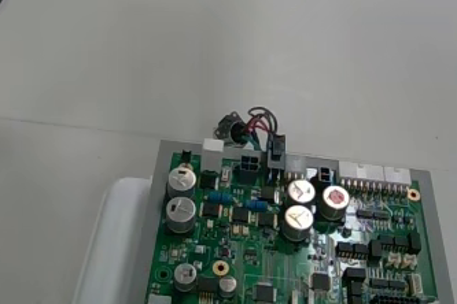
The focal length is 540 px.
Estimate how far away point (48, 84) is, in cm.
60.4
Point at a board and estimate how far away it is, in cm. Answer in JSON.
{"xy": [361, 297], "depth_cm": 31.2}
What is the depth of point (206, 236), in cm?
33.0
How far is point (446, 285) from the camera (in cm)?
32.4
